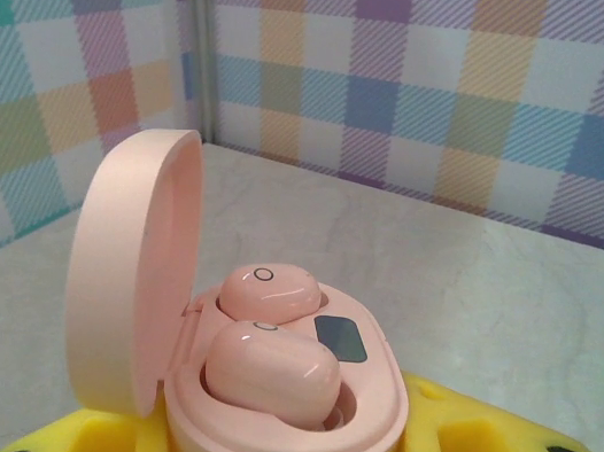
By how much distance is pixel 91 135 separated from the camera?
695 mm

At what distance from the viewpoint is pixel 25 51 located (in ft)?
1.87

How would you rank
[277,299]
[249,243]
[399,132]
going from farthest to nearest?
[399,132] → [249,243] → [277,299]

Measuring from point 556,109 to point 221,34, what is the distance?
22.79 inches

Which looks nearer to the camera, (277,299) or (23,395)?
(277,299)

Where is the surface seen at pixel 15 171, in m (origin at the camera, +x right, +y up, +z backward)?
(-0.391, 0.075, -0.595)

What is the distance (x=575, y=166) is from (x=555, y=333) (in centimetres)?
29.0

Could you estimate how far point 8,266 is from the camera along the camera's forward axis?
1.776 ft

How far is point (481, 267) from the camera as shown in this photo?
59.0 centimetres

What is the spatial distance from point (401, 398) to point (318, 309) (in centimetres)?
2.8

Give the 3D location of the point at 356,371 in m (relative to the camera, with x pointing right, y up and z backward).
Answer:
(0.009, -0.023, -0.072)

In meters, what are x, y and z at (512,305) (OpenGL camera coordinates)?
(0.245, -0.093, -0.531)

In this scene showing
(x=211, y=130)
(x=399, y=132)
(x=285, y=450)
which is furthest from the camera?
(x=211, y=130)

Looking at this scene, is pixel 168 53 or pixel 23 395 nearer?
pixel 23 395

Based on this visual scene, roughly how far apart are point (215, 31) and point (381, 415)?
2.921 ft

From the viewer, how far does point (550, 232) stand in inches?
28.34

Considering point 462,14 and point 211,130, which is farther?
point 211,130

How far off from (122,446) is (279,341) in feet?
0.09

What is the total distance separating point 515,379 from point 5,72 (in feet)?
2.24

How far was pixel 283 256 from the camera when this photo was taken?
590 mm

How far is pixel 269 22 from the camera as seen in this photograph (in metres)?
0.79

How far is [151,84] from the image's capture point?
780 mm

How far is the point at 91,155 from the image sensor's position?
70.4 cm
